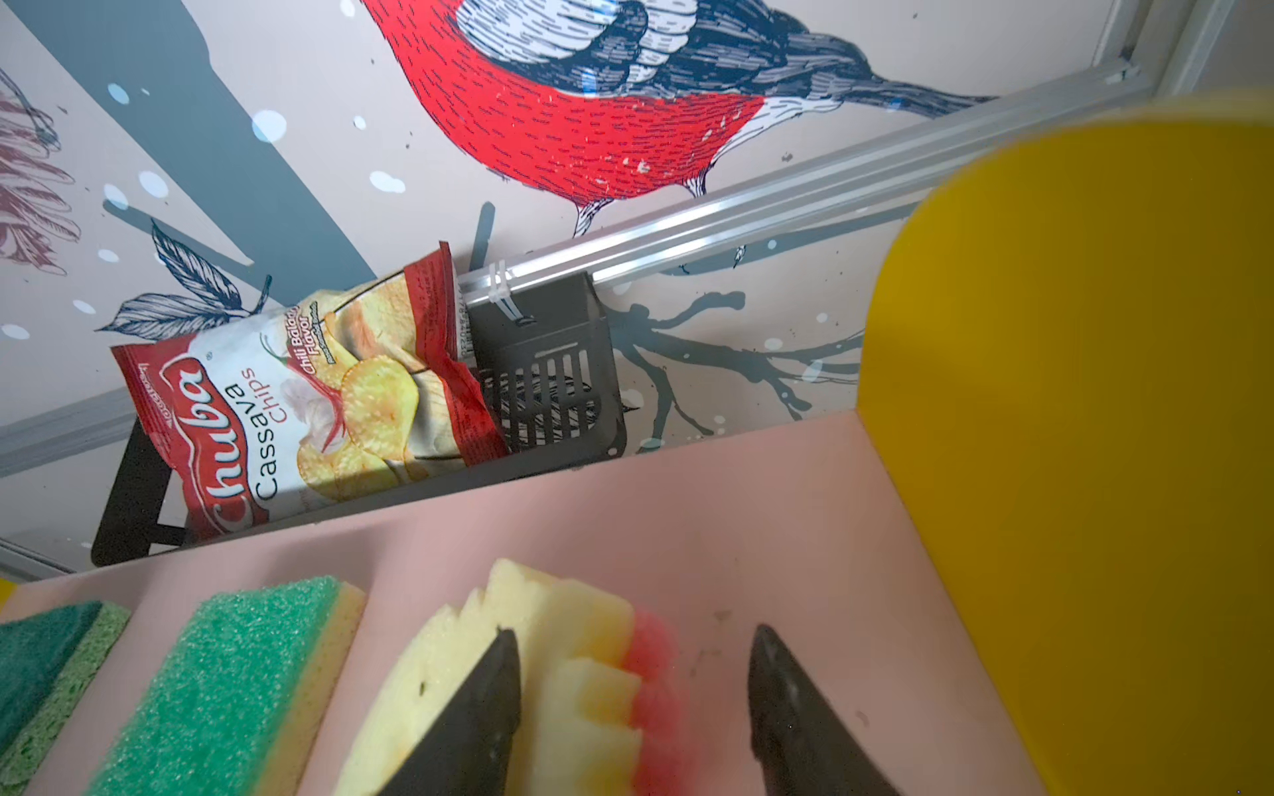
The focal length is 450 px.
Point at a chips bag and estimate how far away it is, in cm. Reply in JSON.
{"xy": [302, 407], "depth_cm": 32.0}
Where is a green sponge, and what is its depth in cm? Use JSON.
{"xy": [223, 725], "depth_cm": 15.6}
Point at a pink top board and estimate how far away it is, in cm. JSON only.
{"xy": [750, 529], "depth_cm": 17.4}
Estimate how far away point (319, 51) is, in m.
0.286
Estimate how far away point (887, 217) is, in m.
0.382
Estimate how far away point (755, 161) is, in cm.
34.6
